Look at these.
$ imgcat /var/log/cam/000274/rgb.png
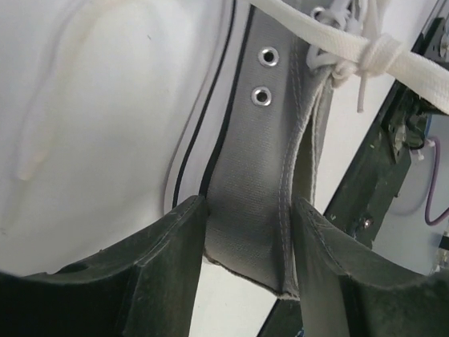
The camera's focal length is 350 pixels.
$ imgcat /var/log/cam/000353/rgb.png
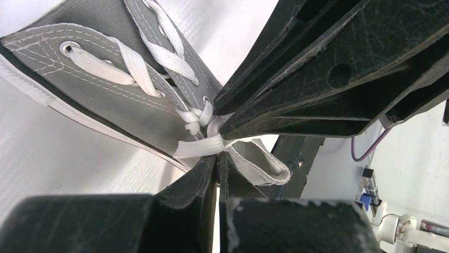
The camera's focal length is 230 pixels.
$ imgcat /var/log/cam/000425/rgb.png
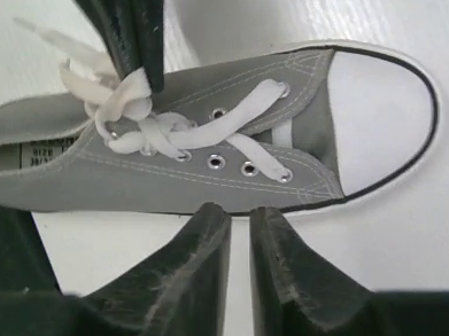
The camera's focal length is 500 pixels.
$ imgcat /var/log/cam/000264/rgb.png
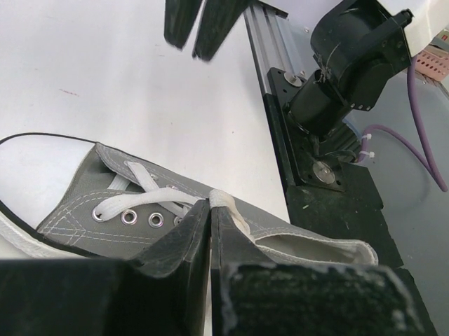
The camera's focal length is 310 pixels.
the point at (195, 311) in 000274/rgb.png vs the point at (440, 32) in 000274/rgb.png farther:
the point at (440, 32) in 000274/rgb.png
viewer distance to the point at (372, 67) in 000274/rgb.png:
5.0 in
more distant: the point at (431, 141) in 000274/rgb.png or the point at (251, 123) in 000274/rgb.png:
the point at (431, 141) in 000274/rgb.png
